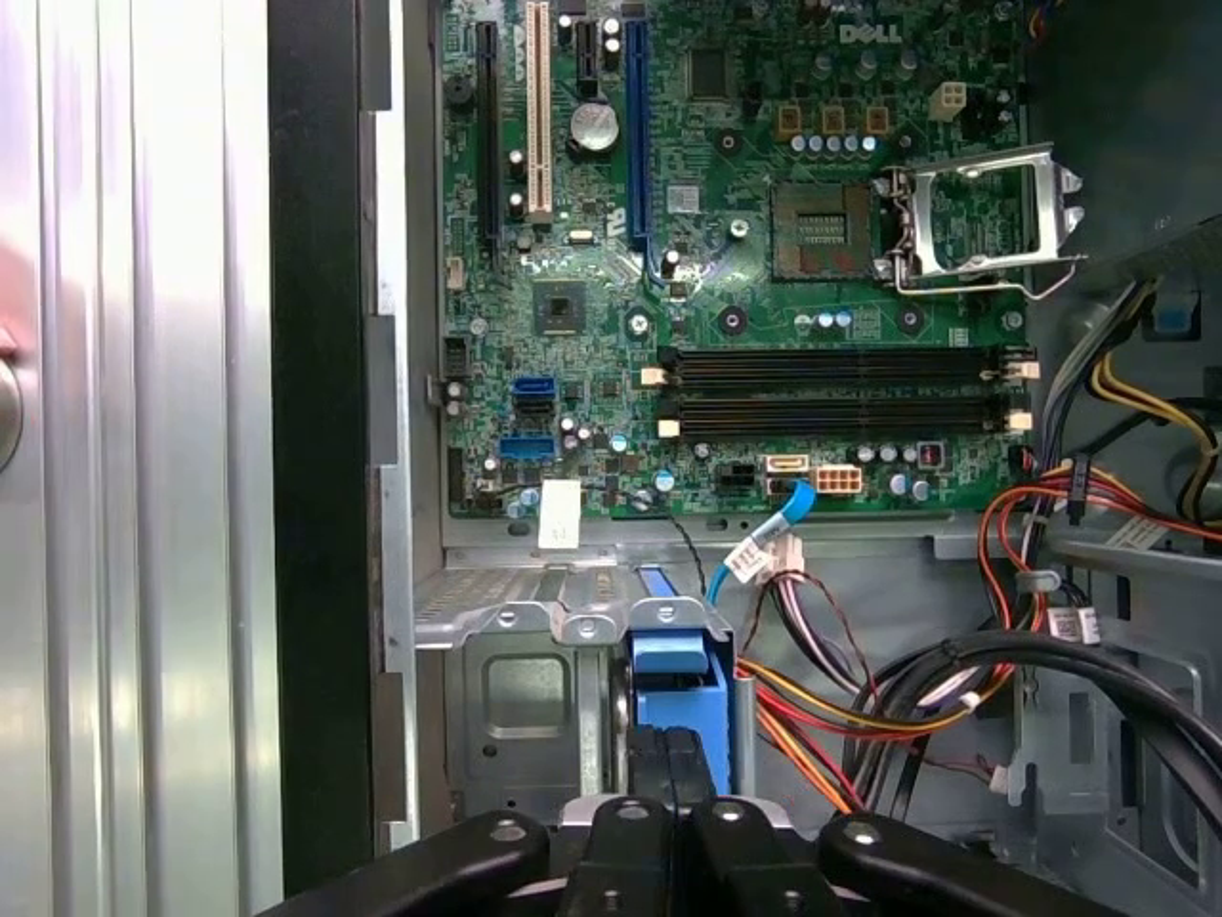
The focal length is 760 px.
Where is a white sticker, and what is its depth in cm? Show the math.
Location: (562, 495)
Endpoints: (557, 548), (563, 479)
Apparent size = sqrt((563 - 557)**2 + (548 - 479)**2) = 69 px
Physical size ~ 2.4 cm
Depth = focal length * physical size / apparent size = 760 * 2.4 / 69 = 26.4 cm
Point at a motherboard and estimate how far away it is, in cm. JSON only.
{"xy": [680, 325], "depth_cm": 31.5}
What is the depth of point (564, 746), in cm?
32.9
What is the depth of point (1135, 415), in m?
0.33
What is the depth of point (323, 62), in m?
0.16
